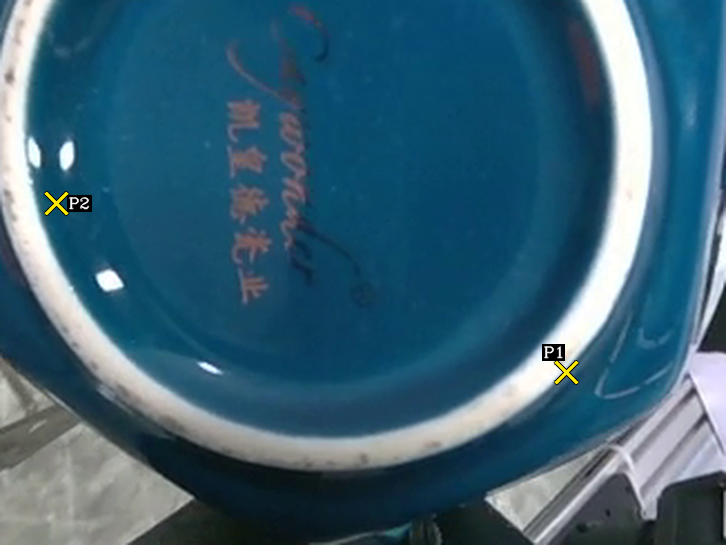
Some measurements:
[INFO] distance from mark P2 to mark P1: 4.7 centimetres
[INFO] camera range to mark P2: 7.9 centimetres
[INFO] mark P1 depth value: 7.5 centimetres
